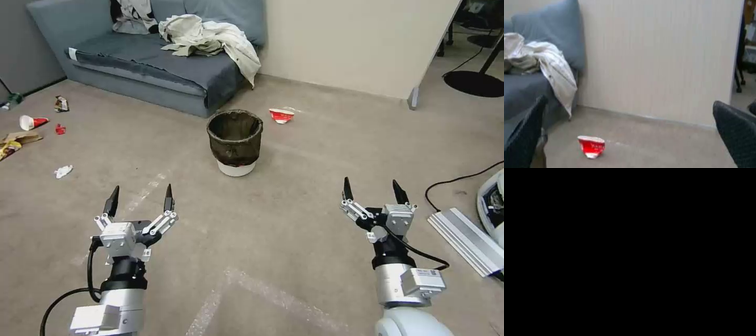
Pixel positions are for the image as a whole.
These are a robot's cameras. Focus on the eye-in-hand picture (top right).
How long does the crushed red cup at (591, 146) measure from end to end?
13.3 centimetres.

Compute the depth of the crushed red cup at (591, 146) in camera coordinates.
107.0 centimetres.

